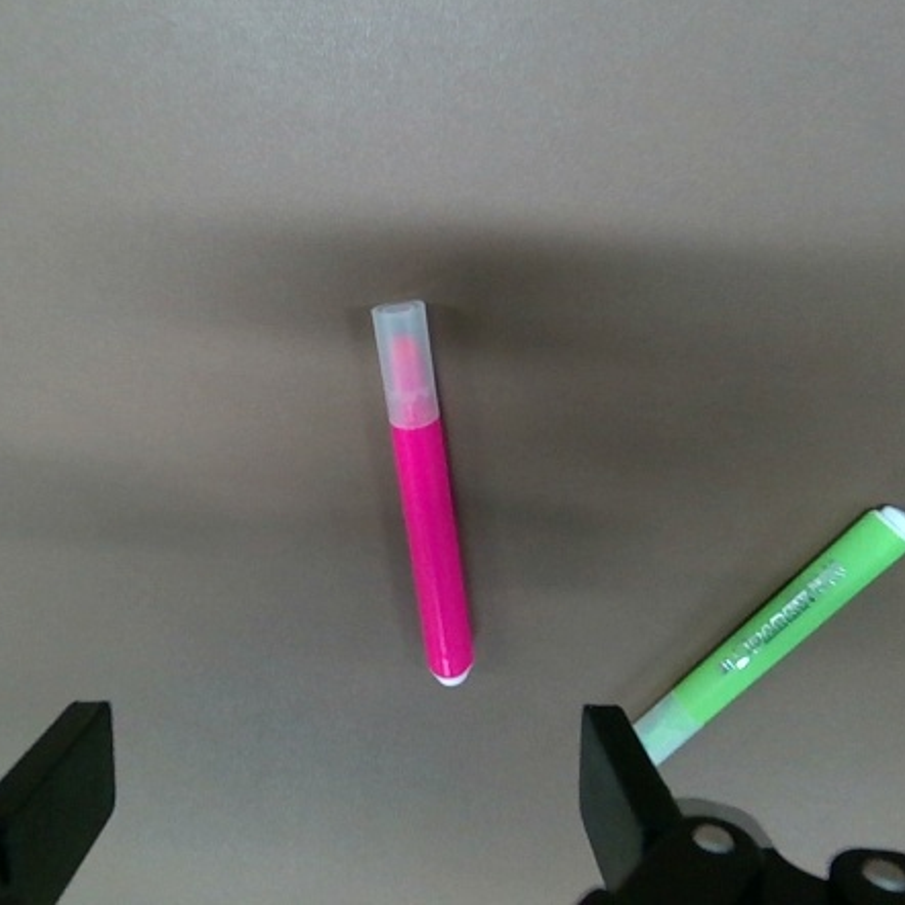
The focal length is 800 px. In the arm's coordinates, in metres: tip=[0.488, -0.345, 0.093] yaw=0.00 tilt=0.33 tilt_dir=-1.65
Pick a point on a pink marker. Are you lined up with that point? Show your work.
Pink marker: at (400, 322)
Spot straight below the gripper: (373, 493)
Error right in the picture: about 0.009 m
Error up in the picture: about 0.058 m
Picture right, in the arm's axes = (cos(yaw), sin(yaw)) = (cos(0.00), sin(0.00)) = (1.000, 0.000)
Picture up, in the arm's axes = (-sin(yaw), cos(yaw)) = (0.000, 1.000)
Move = error right * picture right + error up * picture up = 0.009 * (1.000, 0.000) + 0.058 * (0.000, 1.000) = (0.009, 0.058) m
New position = tip + move = (0.488, -0.345) + (0.009, 0.058) = (0.497, -0.287) m
Length of the move = sqrt(0.009^2 + 0.058^2) = 0.059 m
Lined up (within 0.02 m)? 0.059 >= 0.02, so no
